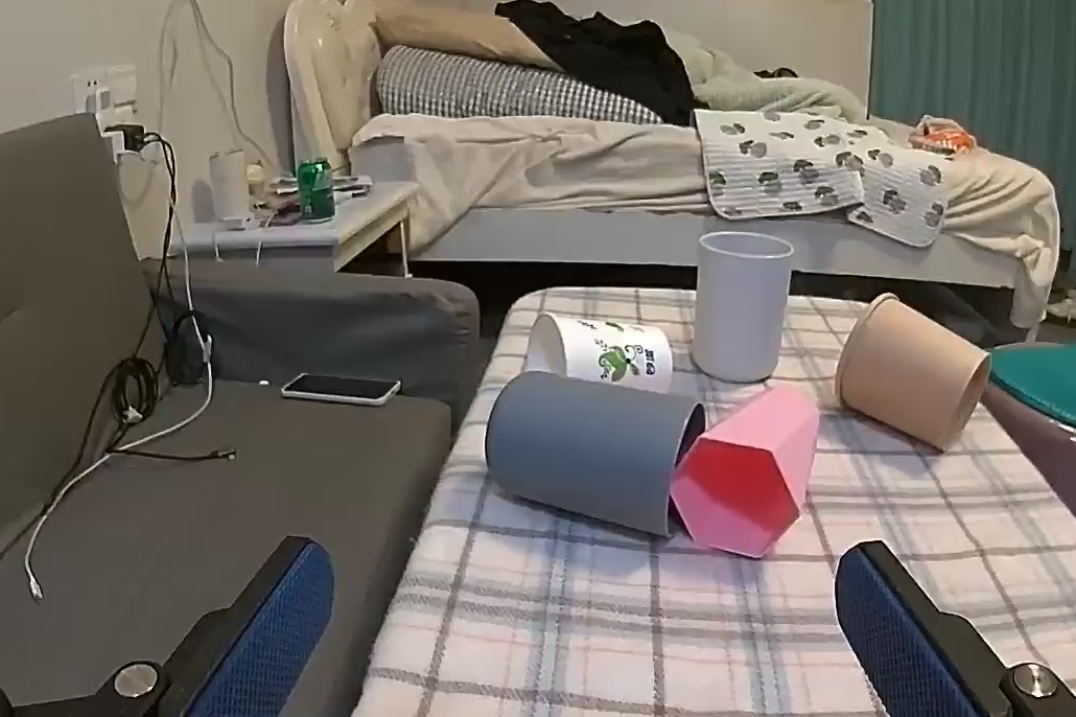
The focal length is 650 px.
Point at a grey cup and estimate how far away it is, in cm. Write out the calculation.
Position in the image: (597, 449)
Edge pixels: (573, 511), (607, 384)
Apparent size = sqrt((607 - 573)**2 + (511 - 384)**2) = 131 px
True size ~ 6.6 cm
Distance from the camera = focal length * true size / apparent size = 650 * 6.6 / 131 = 32.7 cm
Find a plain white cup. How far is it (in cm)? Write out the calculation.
Position in the image: (742, 266)
Edge pixels: (697, 300), (784, 312)
Apparent size = sqrt((784 - 697)**2 + (312 - 300)**2) = 88 px
True size ~ 6.5 cm
Distance from the camera = focal length * true size / apparent size = 650 * 6.5 / 88 = 48.0 cm
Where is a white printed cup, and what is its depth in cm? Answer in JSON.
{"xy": [585, 350], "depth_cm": 39.5}
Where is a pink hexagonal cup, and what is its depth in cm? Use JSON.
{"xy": [742, 482], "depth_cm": 29.5}
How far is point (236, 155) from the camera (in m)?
1.104
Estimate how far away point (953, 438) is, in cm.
39.7
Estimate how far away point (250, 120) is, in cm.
130.1
